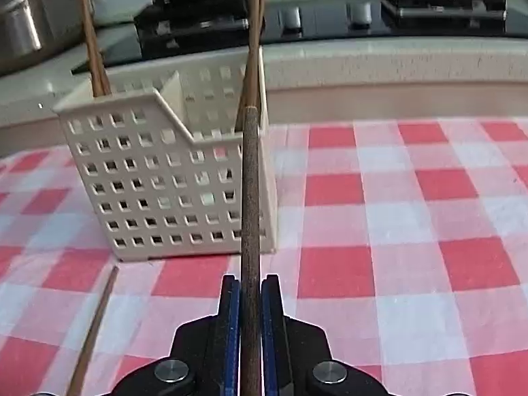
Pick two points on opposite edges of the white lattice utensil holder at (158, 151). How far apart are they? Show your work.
Actual size ≈ 16.6 cm
Edge pixels: (148, 63), (164, 257)
Size in pixels = sqrt((164 - 148)^2 + (257 - 63)^2) = 195 px
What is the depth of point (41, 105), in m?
0.568
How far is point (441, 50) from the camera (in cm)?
45.8
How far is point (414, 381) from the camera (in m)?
0.217
